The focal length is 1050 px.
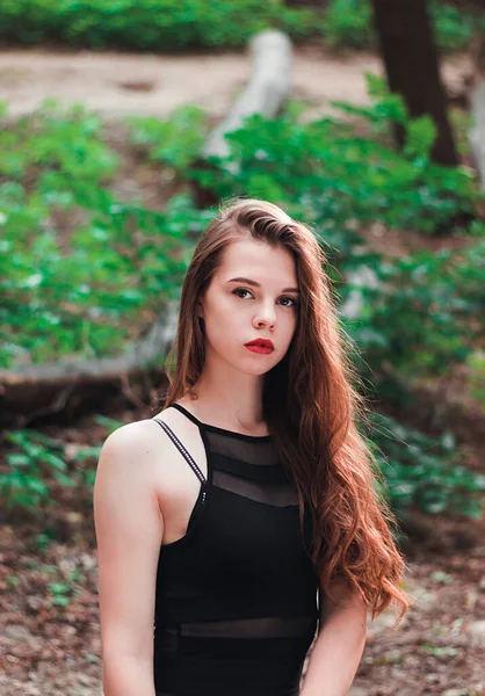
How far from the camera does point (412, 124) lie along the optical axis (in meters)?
4.96

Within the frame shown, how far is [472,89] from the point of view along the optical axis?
11.9 m

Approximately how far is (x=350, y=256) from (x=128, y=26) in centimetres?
996

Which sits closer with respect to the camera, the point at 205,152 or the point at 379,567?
the point at 379,567

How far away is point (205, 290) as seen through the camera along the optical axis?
2029 millimetres

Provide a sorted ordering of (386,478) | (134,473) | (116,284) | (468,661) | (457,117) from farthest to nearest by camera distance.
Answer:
(457,117) → (116,284) → (386,478) → (468,661) → (134,473)

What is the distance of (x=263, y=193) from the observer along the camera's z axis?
177 inches

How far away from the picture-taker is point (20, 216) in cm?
634

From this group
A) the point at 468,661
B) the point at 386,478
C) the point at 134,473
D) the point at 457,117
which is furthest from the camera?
the point at 457,117

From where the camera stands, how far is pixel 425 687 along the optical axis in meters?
3.53

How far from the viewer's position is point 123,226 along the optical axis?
5.19m

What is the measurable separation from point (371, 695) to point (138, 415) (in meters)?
1.94

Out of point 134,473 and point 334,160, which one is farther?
point 334,160

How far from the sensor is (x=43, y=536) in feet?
13.5

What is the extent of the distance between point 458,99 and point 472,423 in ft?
22.7

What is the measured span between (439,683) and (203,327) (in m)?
2.02

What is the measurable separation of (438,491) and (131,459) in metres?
3.21

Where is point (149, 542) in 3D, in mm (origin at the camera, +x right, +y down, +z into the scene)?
(-163, 340, 1835)

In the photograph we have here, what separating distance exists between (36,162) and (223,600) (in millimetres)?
7116

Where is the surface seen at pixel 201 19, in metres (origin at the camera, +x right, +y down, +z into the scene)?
(-0.56, -4.48, 14.27)

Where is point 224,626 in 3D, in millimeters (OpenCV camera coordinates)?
(-32, 499, 1876)

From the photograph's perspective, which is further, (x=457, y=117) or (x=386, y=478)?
(x=457, y=117)

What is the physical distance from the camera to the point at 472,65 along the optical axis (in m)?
13.3
